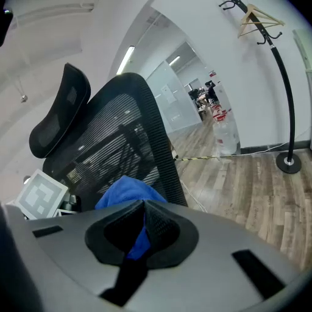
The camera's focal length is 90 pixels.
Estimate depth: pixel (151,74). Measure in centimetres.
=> 268.7 centimetres
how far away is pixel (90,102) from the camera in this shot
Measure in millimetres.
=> 171 millimetres
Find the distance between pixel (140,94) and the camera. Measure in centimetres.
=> 15.2 centimetres
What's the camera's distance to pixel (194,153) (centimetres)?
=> 163.8 centimetres
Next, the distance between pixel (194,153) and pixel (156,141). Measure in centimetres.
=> 161.7 centimetres
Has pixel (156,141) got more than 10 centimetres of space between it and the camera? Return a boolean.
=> true
